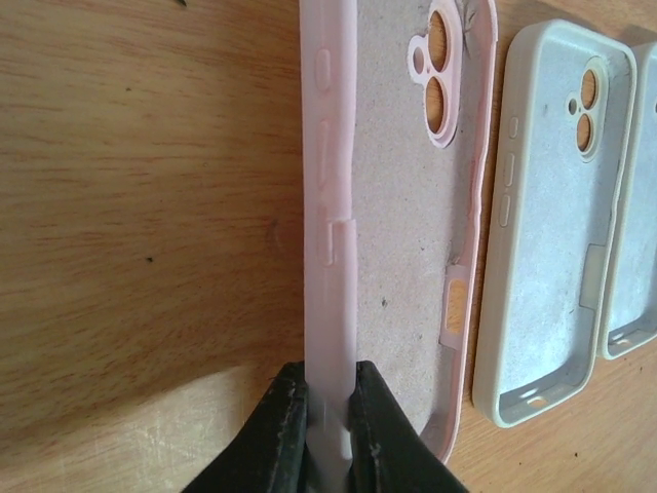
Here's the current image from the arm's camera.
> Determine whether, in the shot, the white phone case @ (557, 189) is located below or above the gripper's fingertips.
Above.
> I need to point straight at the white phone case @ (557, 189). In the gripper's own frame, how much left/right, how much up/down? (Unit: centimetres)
Right: 9.3 cm / up: 2.1 cm.
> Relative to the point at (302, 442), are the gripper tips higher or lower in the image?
Higher.
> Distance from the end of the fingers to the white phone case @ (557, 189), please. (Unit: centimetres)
13.0 cm.
